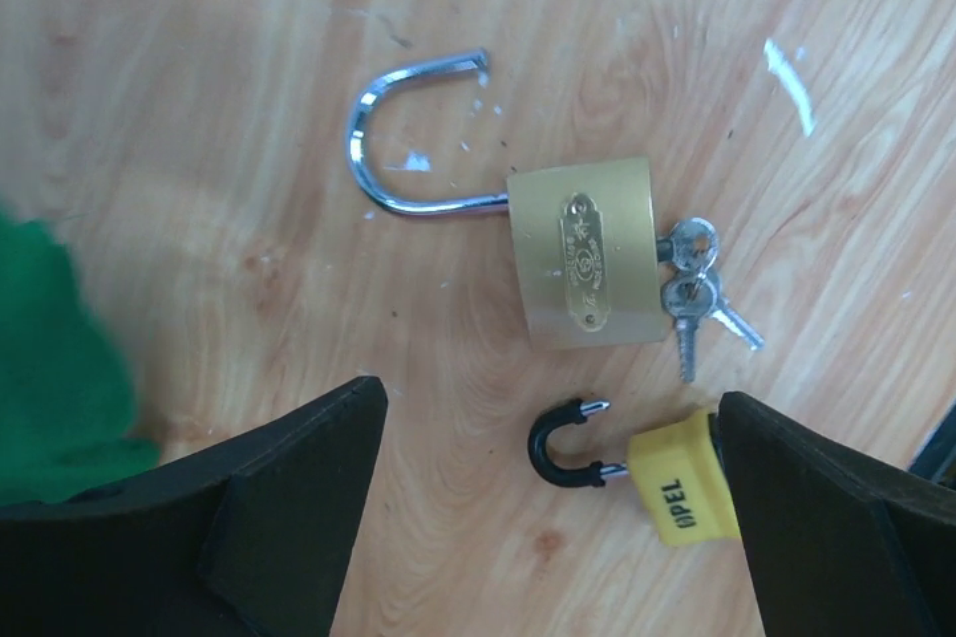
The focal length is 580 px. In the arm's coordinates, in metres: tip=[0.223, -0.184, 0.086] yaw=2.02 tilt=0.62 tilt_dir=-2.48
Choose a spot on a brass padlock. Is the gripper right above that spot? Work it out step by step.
Brass padlock: pixel (582, 219)
Where the gripper would land: (578, 328)
Offset right in the picture ≈ 0.000 m
Offset up in the picture ≈ 0.040 m
Picture right, in the arm's axes = (cos(yaw), sin(yaw)) = (cos(2.02), sin(2.02)) = (-0.434, 0.901)
Picture up, in the arm's axes = (-sin(yaw), cos(yaw)) = (-0.901, -0.434)
Move = offset right * picture right + offset up * picture up = 0.000 * (-0.434, 0.901) + 0.040 * (-0.901, -0.434) = (-0.036, -0.017) m
Target = tip + move = (0.223, -0.184) + (-0.036, -0.017) = (0.187, -0.201) m
Distance to move = sqrt((-0.036)^2 + (-0.017)^2) = 0.040 m
Lined up (within 0.02 m)? 0.040 >= 0.02, so no
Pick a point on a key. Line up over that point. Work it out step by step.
Key: pixel (688, 246)
Where the gripper would land: (578, 328)
Offset right in the picture ≈ 0.038 m
Offset up in the picture ≈ 0.031 m
Picture right, in the arm's axes = (cos(yaw), sin(yaw)) = (cos(2.02), sin(2.02)) = (-0.434, 0.901)
Picture up, in the arm's axes = (-sin(yaw), cos(yaw)) = (-0.901, -0.434)
Move = offset right * picture right + offset up * picture up = 0.038 * (-0.434, 0.901) + 0.031 * (-0.901, -0.434) = (-0.044, 0.021) m
Target = tip + move = (0.223, -0.184) + (-0.044, 0.021) = (0.179, -0.163) m
Distance to move = sqrt((-0.044)^2 + 0.021^2) = 0.049 m
Already lined up (within 0.02 m)? 0.049 >= 0.02, so no
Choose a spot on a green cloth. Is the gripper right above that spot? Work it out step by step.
Green cloth: pixel (59, 447)
Where the gripper would land: (578, 328)
Offset right in the picture ≈ -0.181 m
Offset up in the picture ≈ -0.043 m
Picture right, in the arm's axes = (cos(yaw), sin(yaw)) = (cos(2.02), sin(2.02)) = (-0.434, 0.901)
Picture up, in the arm's axes = (-sin(yaw), cos(yaw)) = (-0.901, -0.434)
Move = offset right * picture right + offset up * picture up = -0.181 * (-0.434, 0.901) + (-0.043) * (-0.901, -0.434) = (0.117, -0.144) m
Target = tip + move = (0.223, -0.184) + (0.117, -0.144) = (0.340, -0.328) m
Distance to move = sqrt(0.117^2 + (-0.144)^2) = 0.186 m
Lined up (within 0.02 m)? 0.186 >= 0.02, so no
